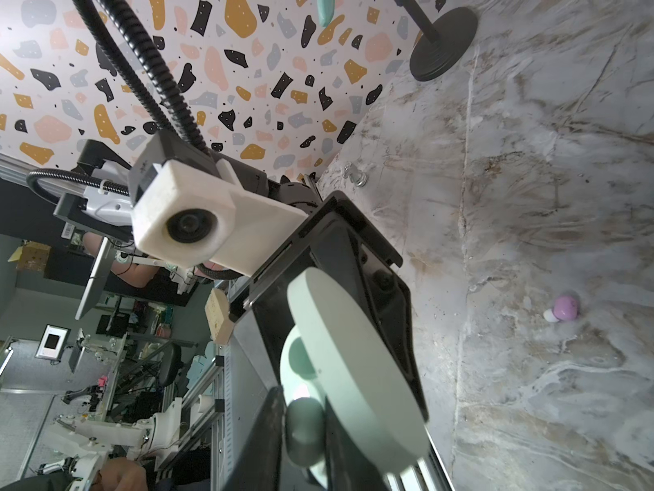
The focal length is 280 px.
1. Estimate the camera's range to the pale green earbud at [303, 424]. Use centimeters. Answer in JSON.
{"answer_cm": 8.4}
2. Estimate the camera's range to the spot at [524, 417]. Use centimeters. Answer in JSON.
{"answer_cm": 27.5}
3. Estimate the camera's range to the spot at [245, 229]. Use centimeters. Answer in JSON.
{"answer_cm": 14.0}
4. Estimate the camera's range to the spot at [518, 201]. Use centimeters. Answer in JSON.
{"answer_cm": 33.6}
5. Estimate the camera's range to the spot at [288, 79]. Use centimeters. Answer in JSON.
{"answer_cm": 60.2}
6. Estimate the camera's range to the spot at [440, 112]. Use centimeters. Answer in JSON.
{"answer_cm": 46.3}
